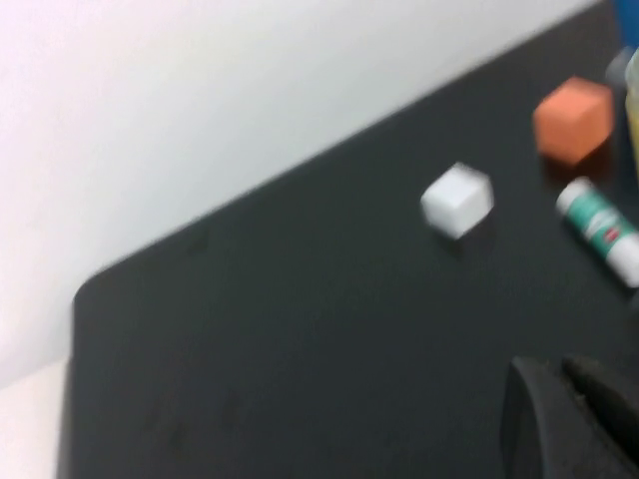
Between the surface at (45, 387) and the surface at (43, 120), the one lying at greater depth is the surface at (45, 387).
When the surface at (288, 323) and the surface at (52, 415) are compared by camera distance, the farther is the surface at (52, 415).
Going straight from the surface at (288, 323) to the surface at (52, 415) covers 25.7 cm.
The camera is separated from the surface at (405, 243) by 47.1 cm.
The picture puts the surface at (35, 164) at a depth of 52.1 cm.
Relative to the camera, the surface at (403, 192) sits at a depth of 52.0 cm.
